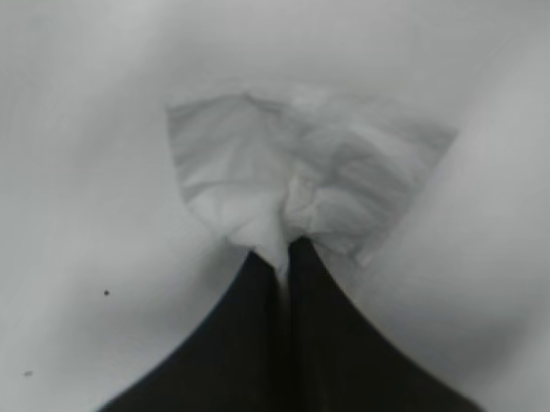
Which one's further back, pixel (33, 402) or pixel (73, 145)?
pixel (33, 402)

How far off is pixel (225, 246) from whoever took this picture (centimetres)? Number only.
14

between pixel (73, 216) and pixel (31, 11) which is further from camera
pixel (73, 216)

